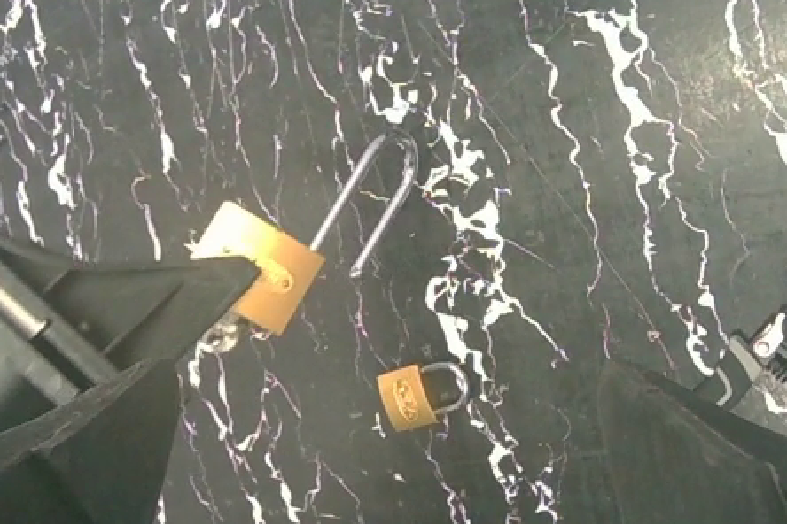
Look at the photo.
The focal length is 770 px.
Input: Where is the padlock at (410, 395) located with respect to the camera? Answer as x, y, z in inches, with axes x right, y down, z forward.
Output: (0.3, 2.7, 18.0)
